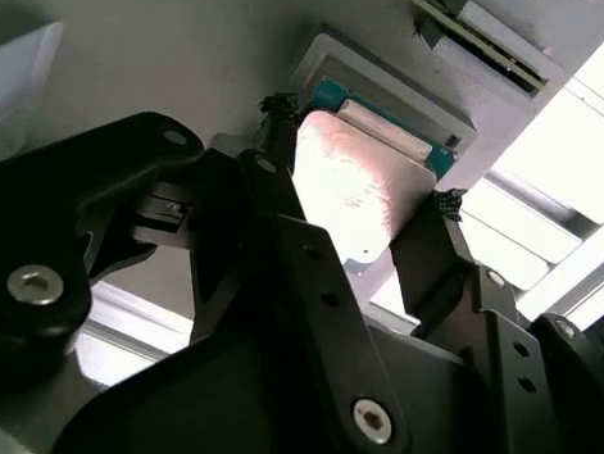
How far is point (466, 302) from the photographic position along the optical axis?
0.368ft

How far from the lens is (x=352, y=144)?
0.447ft

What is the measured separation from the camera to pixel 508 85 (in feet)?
0.429

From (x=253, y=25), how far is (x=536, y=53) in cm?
8.1

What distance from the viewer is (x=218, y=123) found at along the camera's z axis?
0.170m

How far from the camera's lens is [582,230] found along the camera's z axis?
194 mm

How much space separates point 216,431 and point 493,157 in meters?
0.139

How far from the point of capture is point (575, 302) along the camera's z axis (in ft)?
0.695

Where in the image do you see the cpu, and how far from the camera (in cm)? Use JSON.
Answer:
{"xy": [352, 185], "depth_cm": 14.3}

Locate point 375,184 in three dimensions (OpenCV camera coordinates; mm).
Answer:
(21, -12, 143)

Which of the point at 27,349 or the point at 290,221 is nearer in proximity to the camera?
the point at 27,349

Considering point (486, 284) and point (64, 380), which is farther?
point (486, 284)

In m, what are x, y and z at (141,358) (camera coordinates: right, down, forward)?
(-0.076, 0.063, 0.247)

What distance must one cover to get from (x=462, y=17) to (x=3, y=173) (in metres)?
0.107

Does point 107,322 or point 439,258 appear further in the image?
point 107,322

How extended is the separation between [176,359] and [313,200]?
0.083 m

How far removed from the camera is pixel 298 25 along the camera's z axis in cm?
15.0

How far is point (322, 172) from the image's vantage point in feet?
0.463
